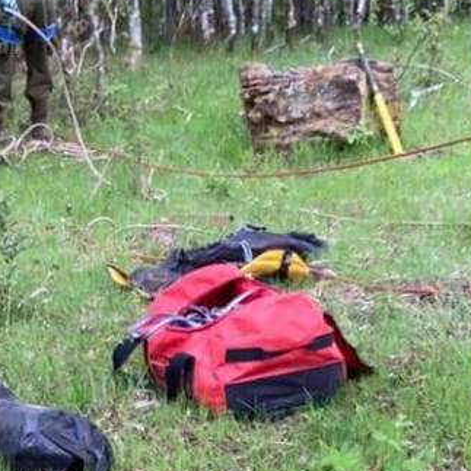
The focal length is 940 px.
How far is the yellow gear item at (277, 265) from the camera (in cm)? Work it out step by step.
Endpoints: (241, 265), (313, 272)
Real span ≈ 32.5 cm
Apparent span = √((313 - 241)² + (272 - 265)²) = 72 px
Depth = focal length · real span / apparent span = 940 · 32.5 / 72 = 424.3 cm
